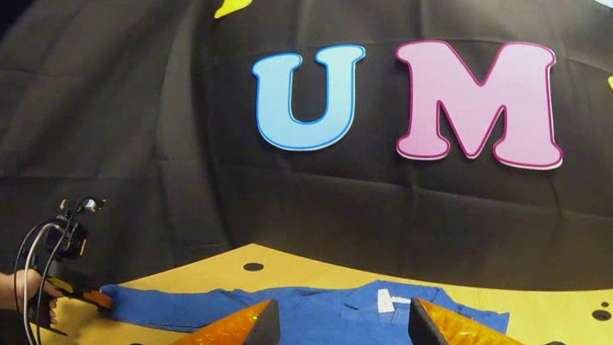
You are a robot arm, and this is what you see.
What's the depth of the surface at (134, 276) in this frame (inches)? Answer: About 31.5 inches.
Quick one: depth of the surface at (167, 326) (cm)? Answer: About 32.2 centimeters.
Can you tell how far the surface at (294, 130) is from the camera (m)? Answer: About 0.684 meters.
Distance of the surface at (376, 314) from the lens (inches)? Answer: About 15.6 inches.
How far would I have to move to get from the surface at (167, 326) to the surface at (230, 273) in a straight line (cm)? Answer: About 26.3 centimeters.
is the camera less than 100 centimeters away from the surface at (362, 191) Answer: Yes.
